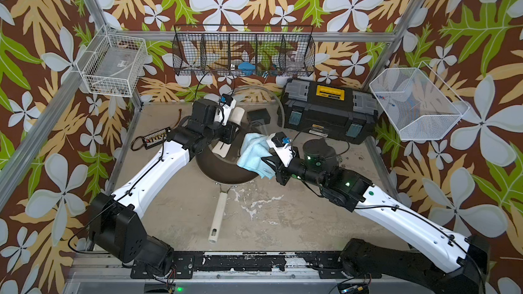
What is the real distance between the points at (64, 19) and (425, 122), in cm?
126.9
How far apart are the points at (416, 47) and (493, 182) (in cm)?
52.2
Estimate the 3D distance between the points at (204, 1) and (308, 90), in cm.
57.1
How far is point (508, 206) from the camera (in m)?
0.552
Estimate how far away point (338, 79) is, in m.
1.151
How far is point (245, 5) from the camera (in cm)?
87.2
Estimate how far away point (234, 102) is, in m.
0.726
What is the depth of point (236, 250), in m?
0.798
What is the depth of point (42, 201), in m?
0.610
